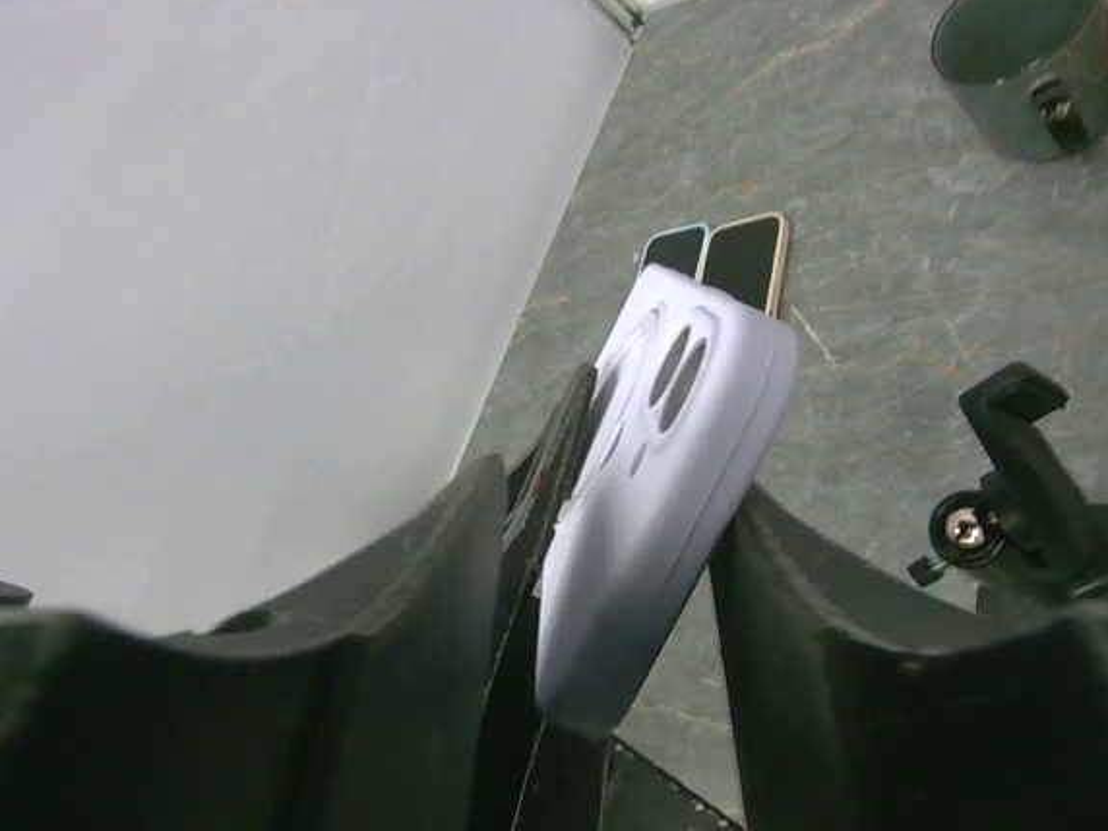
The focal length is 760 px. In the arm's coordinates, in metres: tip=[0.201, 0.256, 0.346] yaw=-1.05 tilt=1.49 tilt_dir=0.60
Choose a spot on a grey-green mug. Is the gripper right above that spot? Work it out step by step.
Grey-green mug: at (1058, 103)
Going straight down, the gripper lands at: (1094, 699)
Error right in the image: about 0.096 m (as if seen from straight overhead; perspective puts the point's pixel left of the landing spot)
Error up in the image: about 0.274 m
Image right, in the arm's axes = (cos(yaw), sin(yaw)) = (cos(-1.05), sin(-1.05)) = (0.498, -0.867)
Image up, in the arm's axes = (-sin(yaw), cos(yaw)) = (0.867, 0.498)
Move = error right * image right + error up * image up = 0.096 * (0.498, -0.867) + 0.274 * (0.867, 0.498) = (0.285, 0.053) m
Target = tip + move = (0.201, 0.256) + (0.285, 0.053) = (0.486, 0.309) m
Distance to move = sqrt(0.285^2 + 0.053^2) = 0.290 m
Lined up (within 0.02 m)? 0.290 >= 0.02, so no
